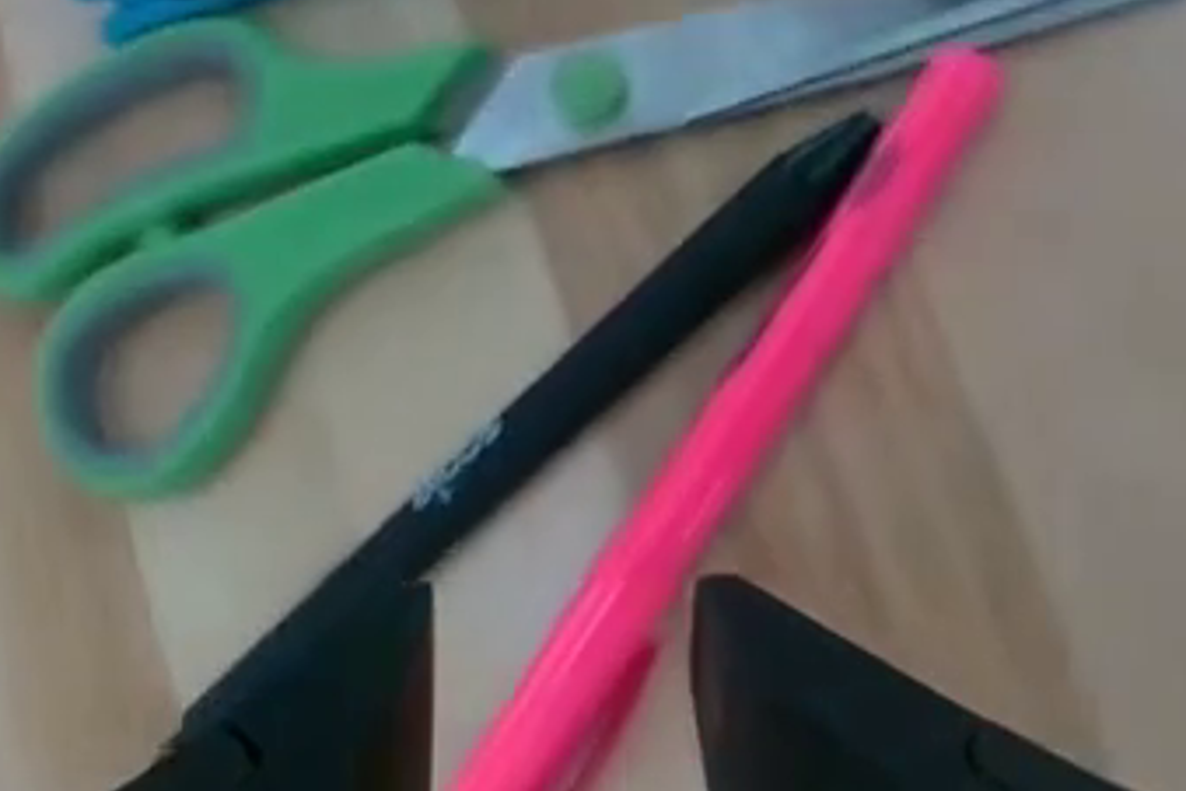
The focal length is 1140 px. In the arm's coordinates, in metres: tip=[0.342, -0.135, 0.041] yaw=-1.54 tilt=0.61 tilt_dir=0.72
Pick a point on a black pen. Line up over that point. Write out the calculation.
Black pen: at (544, 411)
Where the gripper would land: (679, 617)
Error right in the picture: about -0.019 m
Error up in the picture: about 0.029 m
Picture right, in the arm's axes = (cos(yaw), sin(yaw)) = (cos(-1.54), sin(-1.54)) = (0.031, -1.000)
Picture up, in the arm's axes = (-sin(yaw), cos(yaw)) = (1.000, 0.031)
Move = error right * picture right + error up * picture up = -0.019 * (0.031, -1.000) + 0.029 * (1.000, 0.031) = (0.028, 0.020) m
New position = tip + move = (0.342, -0.135) + (0.028, 0.020) = (0.370, -0.115) m
Length of the move = sqrt(0.028^2 + 0.020^2) = 0.034 m
Lined up to begin with (within 0.02 m)? 0.034 >= 0.02, so no
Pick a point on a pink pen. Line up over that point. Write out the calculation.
Pink pen: at (718, 463)
Where the gripper would land: (679, 617)
Error right in the picture: about 0.006 m
Error up in the picture: about 0.020 m
Picture right, in the arm's axes = (cos(yaw), sin(yaw)) = (cos(-1.54), sin(-1.54)) = (0.031, -1.000)
Picture up, in the arm's axes = (-sin(yaw), cos(yaw)) = (1.000, 0.031)
Move = error right * picture right + error up * picture up = 0.006 * (0.031, -1.000) + 0.020 * (1.000, 0.031) = (0.020, -0.005) m
New position = tip + move = (0.342, -0.135) + (0.020, -0.005) = (0.362, -0.140) m
Length of the move = sqrt(0.020^2 + (-0.005)^2) = 0.021 m
Lined up to begin with (within 0.02 m)? 0.021 >= 0.02, so no
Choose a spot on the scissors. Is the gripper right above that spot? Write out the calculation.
Scissors: at (386, 166)
Where the gripper would land: (679, 617)
Error right in the picture: about -0.042 m
Error up in the picture: about 0.066 m
Picture right, in the arm's axes = (cos(yaw), sin(yaw)) = (cos(-1.54), sin(-1.54)) = (0.031, -1.000)
Picture up, in the arm's axes = (-sin(yaw), cos(yaw)) = (1.000, 0.031)
Move = error right * picture right + error up * picture up = -0.042 * (0.031, -1.000) + 0.066 * (1.000, 0.031) = (0.065, 0.044) m
New position = tip + move = (0.342, -0.135) + (0.065, 0.044) = (0.407, -0.091) m
Length of the move = sqrt(0.065^2 + 0.044^2) = 0.078 m
Lined up (within 0.02 m)? 0.078 >= 0.02, so no
